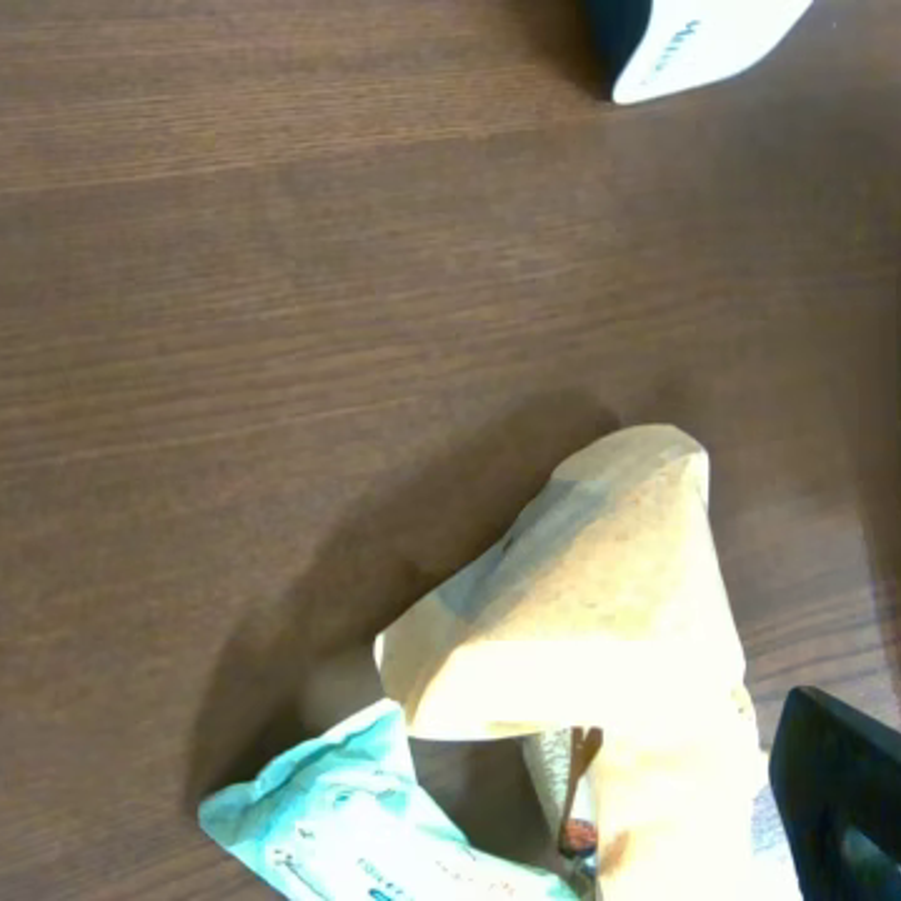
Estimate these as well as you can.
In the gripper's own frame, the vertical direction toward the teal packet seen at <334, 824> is down.
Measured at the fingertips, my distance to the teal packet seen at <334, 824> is 18.7 centimetres.
